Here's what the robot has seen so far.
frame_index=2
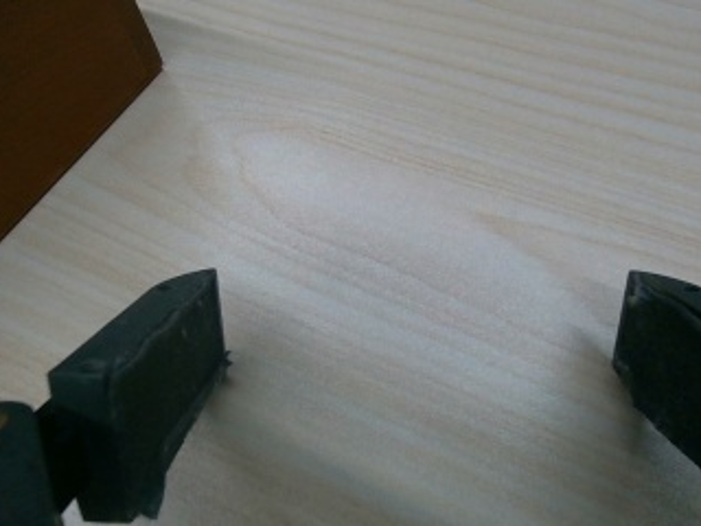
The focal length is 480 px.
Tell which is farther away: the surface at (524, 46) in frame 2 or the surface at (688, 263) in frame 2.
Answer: surface at (524, 46) in frame 2
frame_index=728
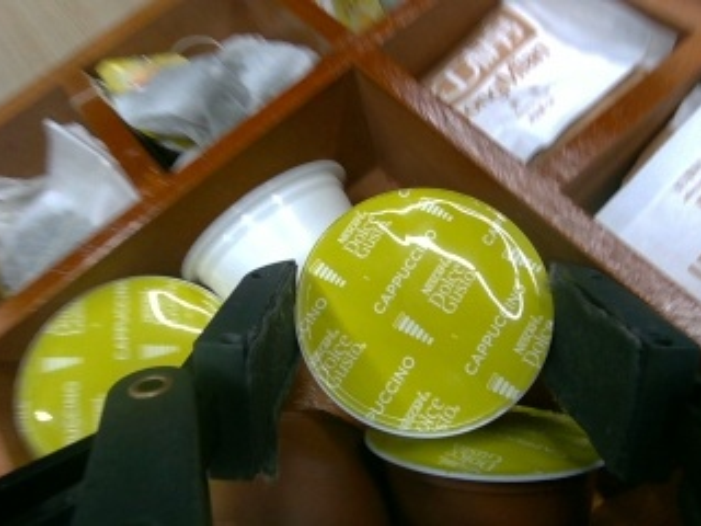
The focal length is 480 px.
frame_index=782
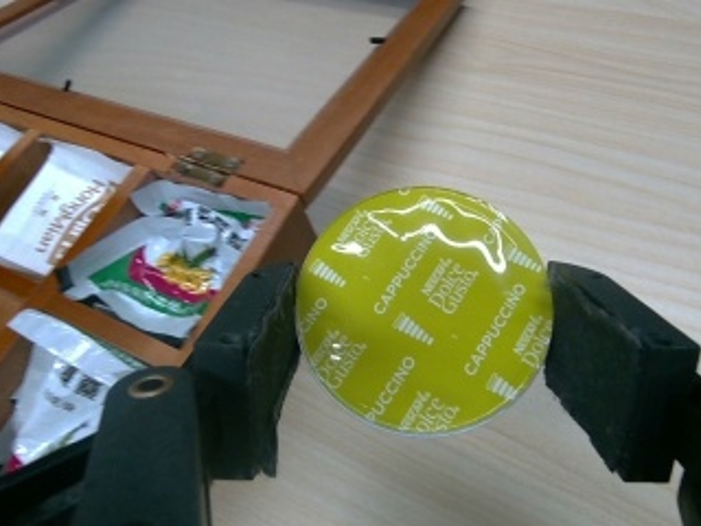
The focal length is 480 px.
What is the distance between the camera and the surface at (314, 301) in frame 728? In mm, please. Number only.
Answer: 86
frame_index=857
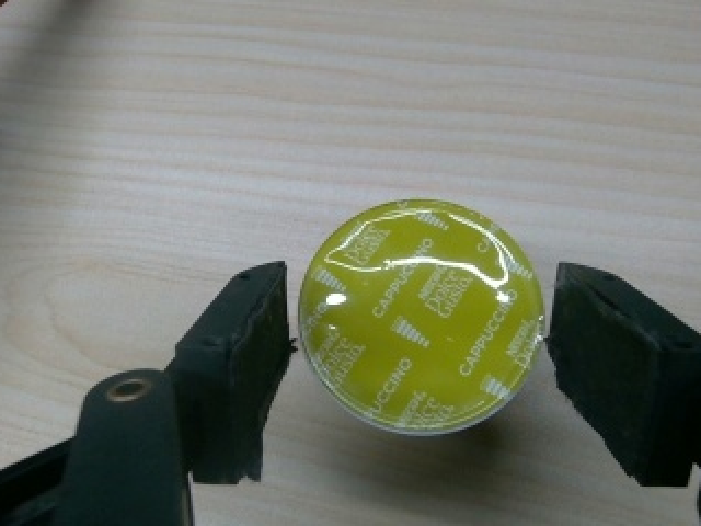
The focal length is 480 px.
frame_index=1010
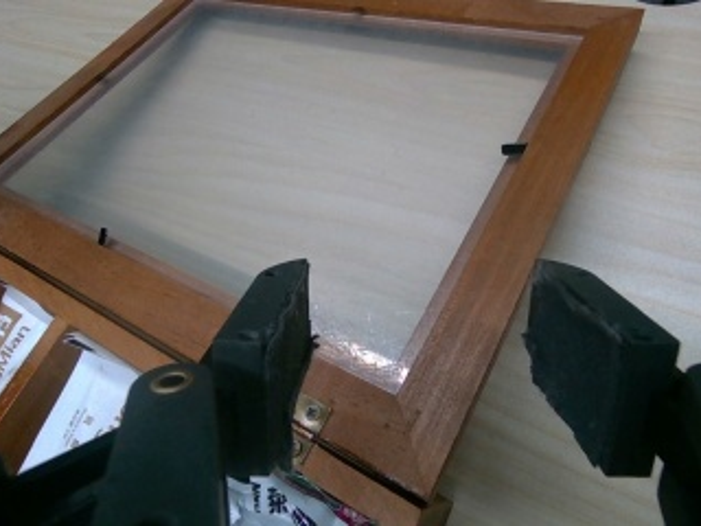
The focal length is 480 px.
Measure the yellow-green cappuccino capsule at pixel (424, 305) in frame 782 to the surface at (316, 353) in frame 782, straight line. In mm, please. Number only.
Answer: 22
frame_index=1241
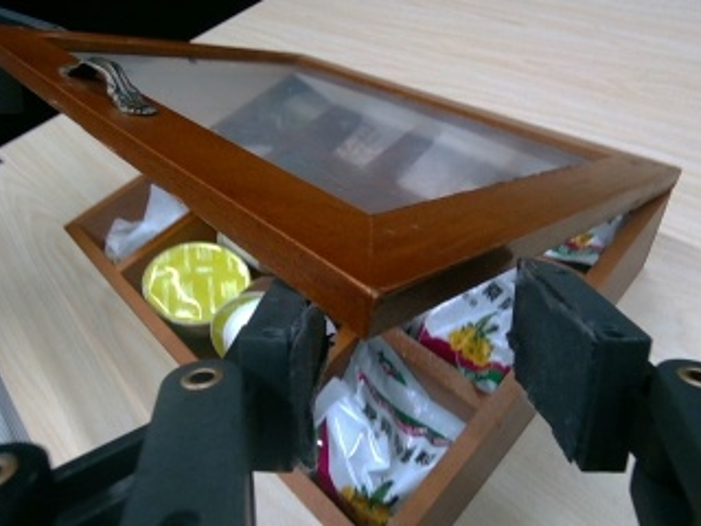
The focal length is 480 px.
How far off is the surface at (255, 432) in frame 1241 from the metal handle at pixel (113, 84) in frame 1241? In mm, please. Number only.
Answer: 124
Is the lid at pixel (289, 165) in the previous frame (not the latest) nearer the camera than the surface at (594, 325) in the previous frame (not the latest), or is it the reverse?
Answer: surface at (594, 325) in the previous frame (not the latest)
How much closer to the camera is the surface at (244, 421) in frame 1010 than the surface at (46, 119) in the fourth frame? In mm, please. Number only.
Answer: 114
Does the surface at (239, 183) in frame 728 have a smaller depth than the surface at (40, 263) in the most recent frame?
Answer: yes
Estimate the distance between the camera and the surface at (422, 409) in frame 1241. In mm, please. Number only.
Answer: 179
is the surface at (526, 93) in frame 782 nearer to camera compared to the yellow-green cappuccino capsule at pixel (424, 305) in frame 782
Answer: no
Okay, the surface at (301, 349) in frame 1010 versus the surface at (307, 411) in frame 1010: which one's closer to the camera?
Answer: surface at (301, 349) in frame 1010
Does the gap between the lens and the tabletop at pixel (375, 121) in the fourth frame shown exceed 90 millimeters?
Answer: yes
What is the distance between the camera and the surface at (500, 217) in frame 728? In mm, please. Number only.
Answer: 84
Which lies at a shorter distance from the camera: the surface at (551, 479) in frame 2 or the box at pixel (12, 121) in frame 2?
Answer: surface at (551, 479) in frame 2
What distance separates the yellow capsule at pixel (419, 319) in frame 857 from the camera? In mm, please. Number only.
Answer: 84
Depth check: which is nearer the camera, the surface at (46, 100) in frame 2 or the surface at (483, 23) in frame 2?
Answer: surface at (46, 100) in frame 2
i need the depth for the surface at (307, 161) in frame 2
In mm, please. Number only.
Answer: 129
